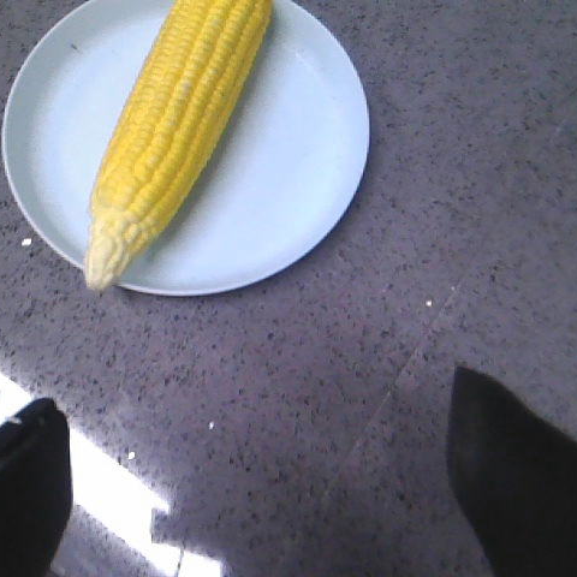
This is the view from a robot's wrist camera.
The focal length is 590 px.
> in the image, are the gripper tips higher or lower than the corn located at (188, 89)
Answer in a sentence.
The gripper tips are lower in the image.
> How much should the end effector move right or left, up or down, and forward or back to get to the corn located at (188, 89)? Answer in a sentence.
In the end effector's own frame, reaching the corn takes a move of 3 cm left, 5 cm up and 19 cm forward.
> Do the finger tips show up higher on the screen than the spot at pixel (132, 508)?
Yes.
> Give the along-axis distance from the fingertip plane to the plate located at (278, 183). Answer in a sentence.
The forward distance from the fingertips along the gripper's axis to the plate is 21 cm.
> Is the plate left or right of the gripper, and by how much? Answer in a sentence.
I need to move sideways to line up with the plate, and the move is 1 cm right.
